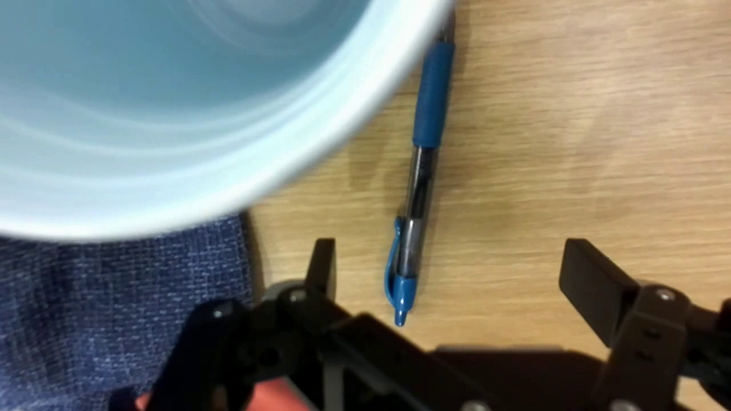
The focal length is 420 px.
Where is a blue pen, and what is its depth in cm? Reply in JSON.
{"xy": [432, 100], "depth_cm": 15.4}
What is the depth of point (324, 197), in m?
0.179
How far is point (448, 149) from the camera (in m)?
0.171
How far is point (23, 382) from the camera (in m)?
0.179
